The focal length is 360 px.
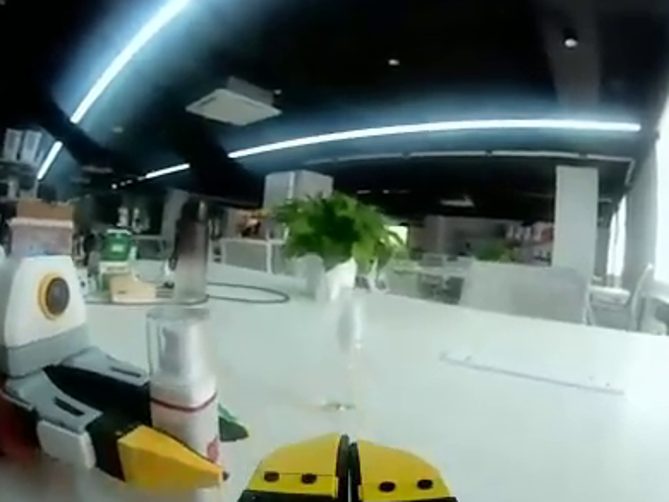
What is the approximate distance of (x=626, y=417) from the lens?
0.279 meters

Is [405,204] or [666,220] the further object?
[405,204]

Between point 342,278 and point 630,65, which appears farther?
point 630,65

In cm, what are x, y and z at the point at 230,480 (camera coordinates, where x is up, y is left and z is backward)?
(-14.9, 7.1, -19.8)

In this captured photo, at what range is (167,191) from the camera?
17.301ft

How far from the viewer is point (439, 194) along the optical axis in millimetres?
5373

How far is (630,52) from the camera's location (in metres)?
1.858

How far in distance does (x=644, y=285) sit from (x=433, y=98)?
2711mm

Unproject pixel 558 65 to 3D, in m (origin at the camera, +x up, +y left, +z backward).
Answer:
(1.636, -1.888, -2.410)

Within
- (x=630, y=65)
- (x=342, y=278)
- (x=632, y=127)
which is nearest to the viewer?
(x=342, y=278)

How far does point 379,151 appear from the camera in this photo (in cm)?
512.2

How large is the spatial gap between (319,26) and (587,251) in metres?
4.624

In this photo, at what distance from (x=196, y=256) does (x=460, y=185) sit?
202.47 inches

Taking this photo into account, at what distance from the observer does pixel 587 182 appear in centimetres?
447.6

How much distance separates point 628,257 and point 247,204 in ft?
18.247

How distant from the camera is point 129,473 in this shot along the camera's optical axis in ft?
0.404

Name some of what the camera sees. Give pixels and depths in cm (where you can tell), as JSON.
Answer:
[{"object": "clear glass", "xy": [347, 340]}, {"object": "bottle", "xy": [184, 400], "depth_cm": 14.3}, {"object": "white table", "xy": [621, 461], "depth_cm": 19.8}, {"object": "potted plant", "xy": [333, 228], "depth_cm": 96.4}, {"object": "cover", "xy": [175, 338], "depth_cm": 14.7}]

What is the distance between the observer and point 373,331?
70.6 centimetres
